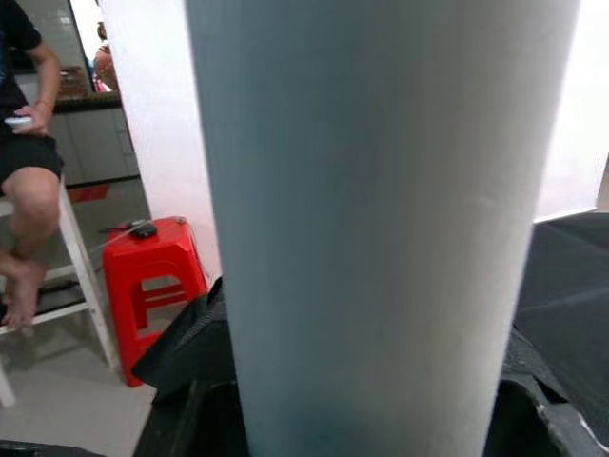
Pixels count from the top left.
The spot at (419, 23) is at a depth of 0.039m.
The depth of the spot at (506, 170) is 0.047m.
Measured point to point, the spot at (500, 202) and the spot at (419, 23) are 0.024m apart.
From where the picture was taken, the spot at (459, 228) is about 0.048m away.
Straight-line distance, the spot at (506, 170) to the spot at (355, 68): 0.023m.
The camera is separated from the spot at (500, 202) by 0.049m.
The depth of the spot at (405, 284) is 0.051m.
